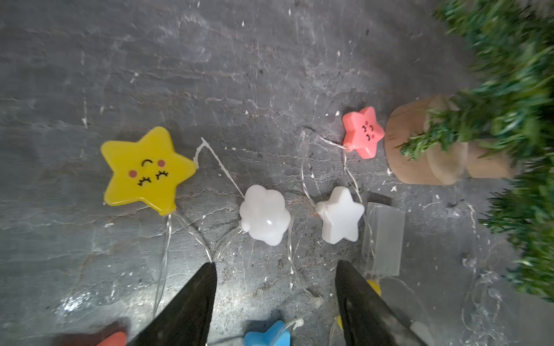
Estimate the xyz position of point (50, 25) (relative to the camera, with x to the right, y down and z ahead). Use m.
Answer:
(-0.148, -0.086, 0.126)

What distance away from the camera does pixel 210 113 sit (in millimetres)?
169

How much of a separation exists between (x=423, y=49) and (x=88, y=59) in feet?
1.390

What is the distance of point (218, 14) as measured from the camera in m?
0.174

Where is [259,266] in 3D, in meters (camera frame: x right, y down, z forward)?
(-0.016, 0.090, 0.183)

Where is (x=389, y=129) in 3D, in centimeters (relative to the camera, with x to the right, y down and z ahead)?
(15.2, -4.5, 26.1)

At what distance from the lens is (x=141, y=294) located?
0.143m

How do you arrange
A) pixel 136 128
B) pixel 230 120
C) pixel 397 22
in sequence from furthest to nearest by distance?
pixel 397 22 > pixel 230 120 > pixel 136 128

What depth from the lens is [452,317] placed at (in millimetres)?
324

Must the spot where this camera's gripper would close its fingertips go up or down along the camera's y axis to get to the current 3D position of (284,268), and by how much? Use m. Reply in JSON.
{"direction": "down", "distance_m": 0.047}

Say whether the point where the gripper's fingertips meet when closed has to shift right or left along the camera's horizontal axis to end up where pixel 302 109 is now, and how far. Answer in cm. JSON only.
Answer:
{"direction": "right", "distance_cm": 2.8}

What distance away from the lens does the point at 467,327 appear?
34.4cm

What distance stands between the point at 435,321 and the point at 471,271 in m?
0.131

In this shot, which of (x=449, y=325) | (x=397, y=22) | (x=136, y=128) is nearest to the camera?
(x=136, y=128)

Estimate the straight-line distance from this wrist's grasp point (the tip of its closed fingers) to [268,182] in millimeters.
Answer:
101

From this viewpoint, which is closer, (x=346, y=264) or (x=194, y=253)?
(x=346, y=264)

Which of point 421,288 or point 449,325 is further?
point 449,325

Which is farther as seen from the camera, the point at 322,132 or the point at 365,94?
the point at 365,94

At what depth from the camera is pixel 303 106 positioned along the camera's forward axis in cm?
21.1

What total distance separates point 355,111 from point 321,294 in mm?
206

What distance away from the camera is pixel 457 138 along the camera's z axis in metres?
0.172

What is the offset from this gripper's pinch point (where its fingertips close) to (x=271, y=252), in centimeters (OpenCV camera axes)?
(-0.6, 2.9, 9.4)

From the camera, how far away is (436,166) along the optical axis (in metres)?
0.229

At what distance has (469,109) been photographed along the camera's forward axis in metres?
0.160

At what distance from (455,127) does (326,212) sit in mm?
133

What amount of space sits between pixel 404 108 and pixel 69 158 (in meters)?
0.341

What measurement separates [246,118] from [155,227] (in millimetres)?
113
